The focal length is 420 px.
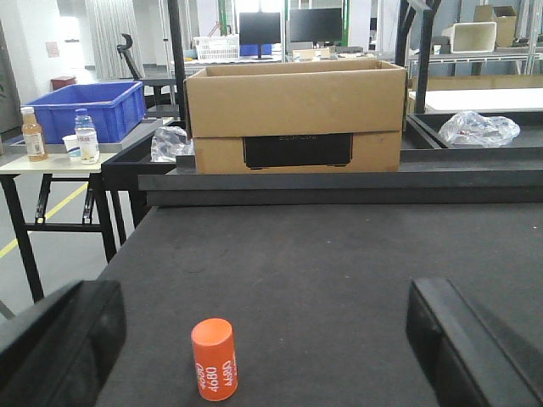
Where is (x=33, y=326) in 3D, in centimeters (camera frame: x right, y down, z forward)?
(-4.5, 2.8, 8.4)

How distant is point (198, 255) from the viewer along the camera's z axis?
77.6 centimetres

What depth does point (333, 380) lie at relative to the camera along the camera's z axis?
0.50 meters

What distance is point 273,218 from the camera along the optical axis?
89.8 centimetres

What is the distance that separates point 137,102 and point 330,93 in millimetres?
1195

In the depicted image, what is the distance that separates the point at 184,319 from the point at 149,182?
0.42m

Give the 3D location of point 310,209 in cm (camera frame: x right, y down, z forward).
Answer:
(10.3, 5.5, 93.0)

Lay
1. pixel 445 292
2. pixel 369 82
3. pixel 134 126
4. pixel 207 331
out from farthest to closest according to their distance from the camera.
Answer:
pixel 134 126, pixel 369 82, pixel 207 331, pixel 445 292

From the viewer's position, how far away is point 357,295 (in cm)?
64.5

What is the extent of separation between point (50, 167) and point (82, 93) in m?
0.54

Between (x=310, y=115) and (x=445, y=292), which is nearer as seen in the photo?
(x=445, y=292)

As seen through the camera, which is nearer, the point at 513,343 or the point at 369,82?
the point at 513,343

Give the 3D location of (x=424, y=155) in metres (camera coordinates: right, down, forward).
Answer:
(0.434, -0.079, 1.143)

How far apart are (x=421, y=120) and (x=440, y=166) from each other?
28.48 inches

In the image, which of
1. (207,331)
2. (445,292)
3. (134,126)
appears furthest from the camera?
(134,126)

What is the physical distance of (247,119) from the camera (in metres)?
0.91

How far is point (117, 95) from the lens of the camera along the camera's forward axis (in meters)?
1.84

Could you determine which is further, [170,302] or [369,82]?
[369,82]

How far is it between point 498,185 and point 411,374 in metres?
0.56

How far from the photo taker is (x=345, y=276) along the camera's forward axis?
2.264 feet

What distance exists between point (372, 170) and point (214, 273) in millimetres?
444

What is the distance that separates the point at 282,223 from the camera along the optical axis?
2.870ft

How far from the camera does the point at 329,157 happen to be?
0.94 metres
